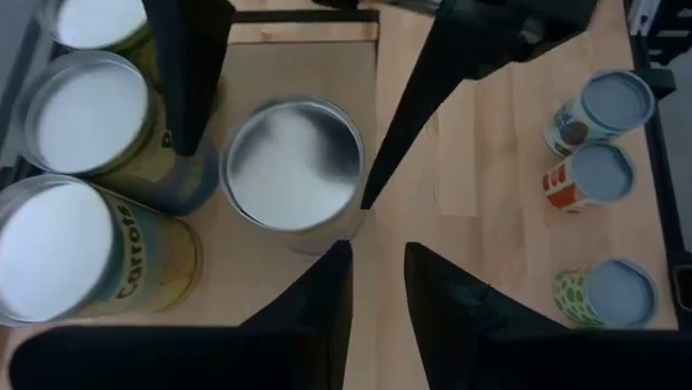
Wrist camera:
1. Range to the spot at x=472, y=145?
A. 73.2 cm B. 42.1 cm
B. 42.1 cm
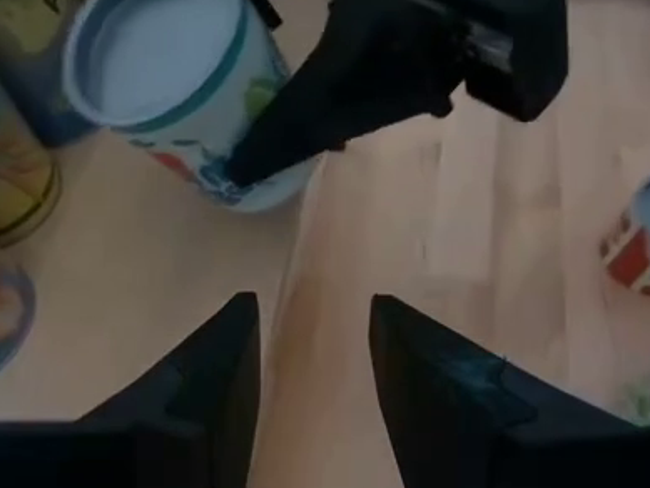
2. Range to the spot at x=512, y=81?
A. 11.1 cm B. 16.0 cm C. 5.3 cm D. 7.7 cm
B. 16.0 cm
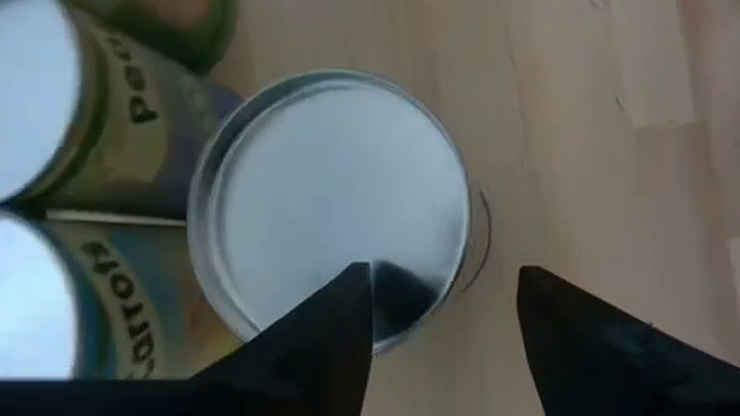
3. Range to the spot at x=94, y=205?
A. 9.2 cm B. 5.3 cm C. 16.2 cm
C. 16.2 cm
